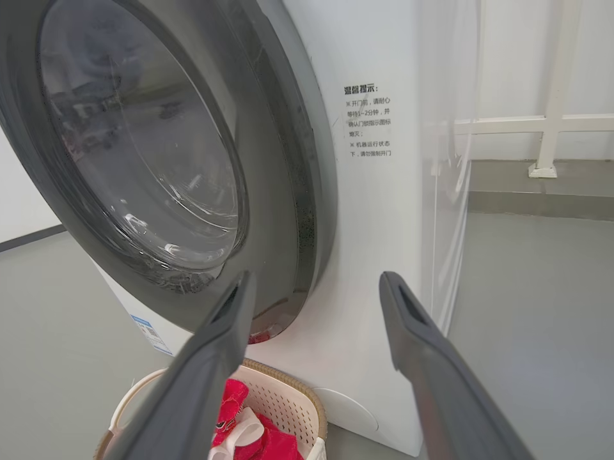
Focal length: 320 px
Given 70 cm, is the red glint at [260, 335] nearer the camera than that? yes
What distance separates pixel [560, 358] from the camera in centimetres? 55.2
I need to know which is nearer the camera, pixel [68, 434] or pixel [487, 105]. pixel [68, 434]
Pixel [27, 289] is how far from the camera in centimetres? 118.6
Less than 80 cm from the camera: is that where pixel [570, 151] is? no
Which is farther out, pixel [562, 88] or pixel [338, 98]? pixel [562, 88]
